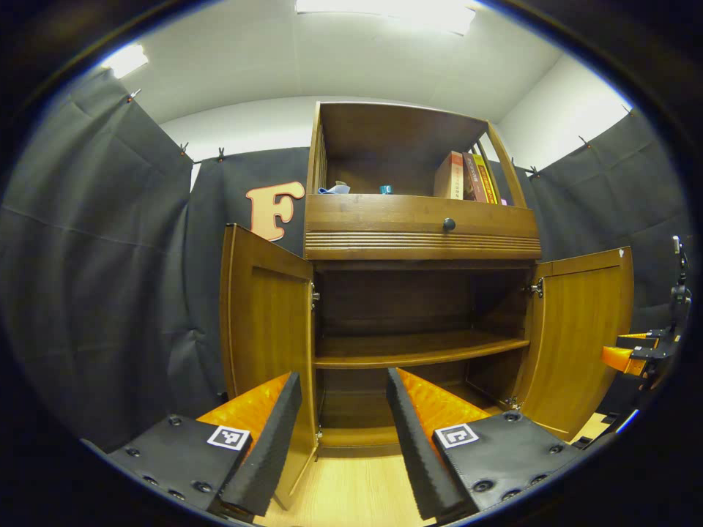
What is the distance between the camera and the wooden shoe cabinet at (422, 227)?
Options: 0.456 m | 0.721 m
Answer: 0.456 m
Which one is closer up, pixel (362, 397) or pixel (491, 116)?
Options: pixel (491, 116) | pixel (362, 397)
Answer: pixel (362, 397)
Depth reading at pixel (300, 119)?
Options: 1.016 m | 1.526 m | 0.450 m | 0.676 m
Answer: 1.526 m
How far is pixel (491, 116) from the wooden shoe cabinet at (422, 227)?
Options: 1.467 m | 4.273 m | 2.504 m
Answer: 2.504 m
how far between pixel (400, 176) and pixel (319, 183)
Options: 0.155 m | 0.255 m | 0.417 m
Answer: 0.417 m
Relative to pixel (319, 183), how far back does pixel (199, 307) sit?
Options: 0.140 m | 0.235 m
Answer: 0.235 m
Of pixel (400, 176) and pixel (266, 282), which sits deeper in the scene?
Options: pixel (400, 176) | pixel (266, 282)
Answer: pixel (400, 176)
